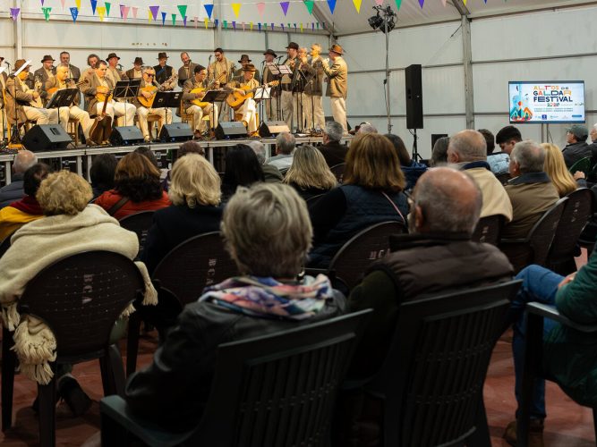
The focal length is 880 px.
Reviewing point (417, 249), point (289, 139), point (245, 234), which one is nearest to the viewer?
point (245, 234)

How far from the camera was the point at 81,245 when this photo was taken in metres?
3.22

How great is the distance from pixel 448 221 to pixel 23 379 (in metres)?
2.54

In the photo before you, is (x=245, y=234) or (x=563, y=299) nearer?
(x=245, y=234)

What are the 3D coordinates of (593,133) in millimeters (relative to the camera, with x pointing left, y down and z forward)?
(-2631, -803, 7980)

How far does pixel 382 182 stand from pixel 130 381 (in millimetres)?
2070

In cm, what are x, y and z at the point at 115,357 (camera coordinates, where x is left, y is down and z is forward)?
(69, 50, 327)

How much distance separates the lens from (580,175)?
6.22 metres

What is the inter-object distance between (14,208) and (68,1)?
477 inches

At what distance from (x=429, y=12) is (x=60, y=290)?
15378 mm

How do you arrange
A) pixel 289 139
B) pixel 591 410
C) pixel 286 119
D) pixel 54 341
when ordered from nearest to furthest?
pixel 54 341
pixel 591 410
pixel 289 139
pixel 286 119

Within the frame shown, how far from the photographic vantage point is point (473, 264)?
2.36 metres

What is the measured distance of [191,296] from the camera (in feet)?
12.0

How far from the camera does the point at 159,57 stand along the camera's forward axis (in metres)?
14.2

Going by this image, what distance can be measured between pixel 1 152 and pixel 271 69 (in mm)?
5056

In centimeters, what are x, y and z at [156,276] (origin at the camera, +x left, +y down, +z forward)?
(59, 22, 360)

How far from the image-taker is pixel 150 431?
6.51 ft

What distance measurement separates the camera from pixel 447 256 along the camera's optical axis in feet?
7.66

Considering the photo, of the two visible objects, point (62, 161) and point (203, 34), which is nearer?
point (62, 161)

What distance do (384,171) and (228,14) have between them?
46.9 feet

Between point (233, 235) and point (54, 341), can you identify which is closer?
point (233, 235)

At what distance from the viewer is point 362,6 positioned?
18130 millimetres

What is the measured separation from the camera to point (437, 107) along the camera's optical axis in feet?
58.4
